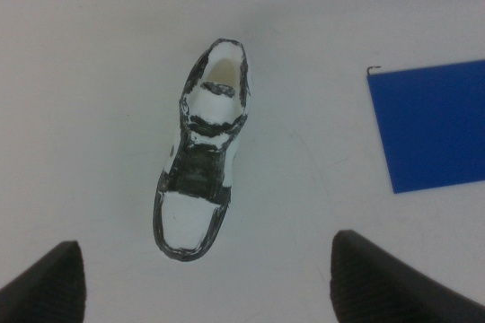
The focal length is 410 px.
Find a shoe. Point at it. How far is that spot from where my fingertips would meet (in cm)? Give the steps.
Where the fingertips would meet: pixel (214, 261), depth ≈ 11.9 cm
Shoe: pixel (194, 183), depth ≈ 27.3 cm
Forward = object depth - fingertip depth = 27.3 - 11.9 = 15.4 cm
Right of the fingertips ≈ -0.9 cm
Down from the fingertips ≈ -1.5 cm
Distance = √(forward² + right² + down²) = √(15.4² + (-0.9)² + (-1.5)²) = 15.5 cm
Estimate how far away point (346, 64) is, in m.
0.336
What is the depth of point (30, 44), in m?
0.338
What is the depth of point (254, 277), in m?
0.301
